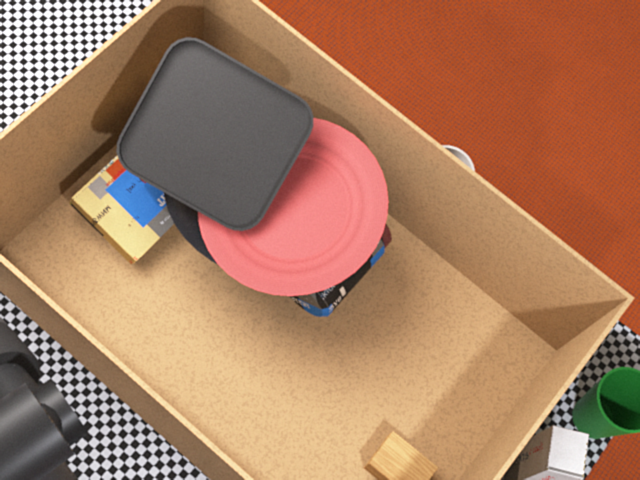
What's the distance to the tray at (214, 134) from the camera position? Tell me briefly. -> Close to 105.6 centimeters.
What is the distance between the camera and the block at (399, 461)? Tell me briefly. -> Looks like 108.6 centimeters.
quick q: the box at (551, 456) under 60 centimeters from the cam? -> No.
Which one is more in the foreground, pixel (618, 63) or pixel (435, 159)? Answer in a sentence. -> It's pixel (435, 159).
